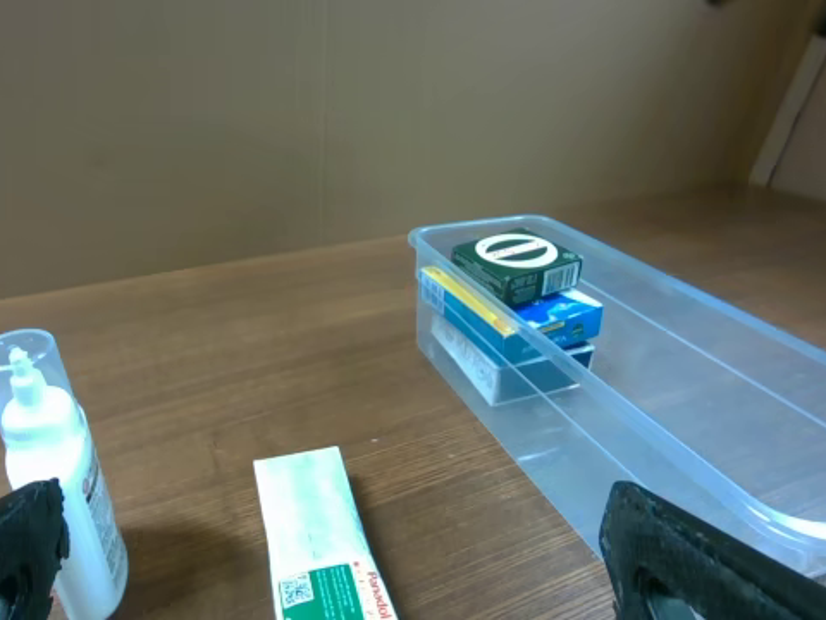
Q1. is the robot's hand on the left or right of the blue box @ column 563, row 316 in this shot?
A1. left

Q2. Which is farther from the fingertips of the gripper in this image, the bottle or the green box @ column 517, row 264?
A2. the green box

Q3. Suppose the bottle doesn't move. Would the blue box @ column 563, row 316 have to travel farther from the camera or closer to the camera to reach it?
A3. closer

